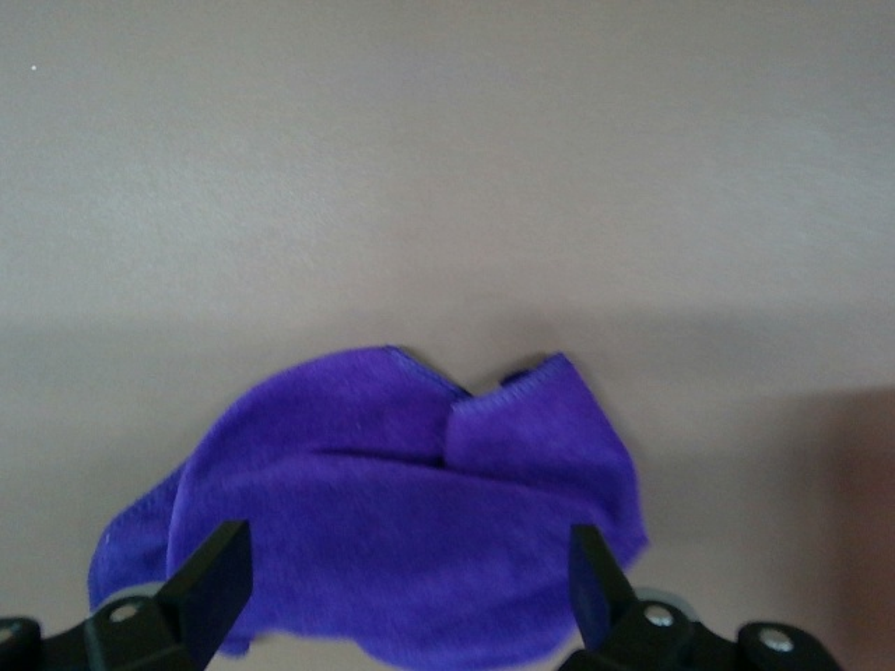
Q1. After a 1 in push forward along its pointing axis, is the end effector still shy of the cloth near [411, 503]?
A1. Yes.

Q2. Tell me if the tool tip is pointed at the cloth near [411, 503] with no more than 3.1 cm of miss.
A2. Yes.

